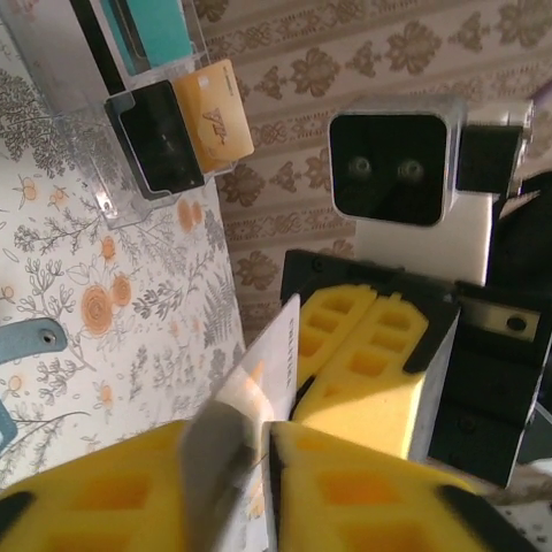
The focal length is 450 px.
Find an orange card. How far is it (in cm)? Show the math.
Position in the image: (214, 109)
Opposite edges: (199, 69), (233, 163)
Apparent size = √((233 - 199)² + (163 - 69)²) = 100 px
Real size ≈ 8.6 cm
Distance from the camera = focal length · real size / apparent size = 450 · 8.6 / 100 = 38.7 cm
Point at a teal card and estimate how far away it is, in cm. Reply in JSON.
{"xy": [148, 25], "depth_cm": 33.2}
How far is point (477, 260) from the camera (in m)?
0.164
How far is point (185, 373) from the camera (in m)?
0.494
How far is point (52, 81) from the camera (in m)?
0.313
